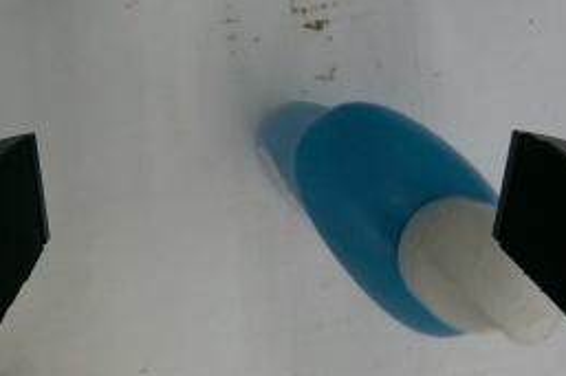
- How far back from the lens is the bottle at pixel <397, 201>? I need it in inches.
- 5.5 in
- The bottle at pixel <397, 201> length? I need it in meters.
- 0.081 m
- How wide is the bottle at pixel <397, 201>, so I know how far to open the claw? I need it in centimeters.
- 5.0 cm
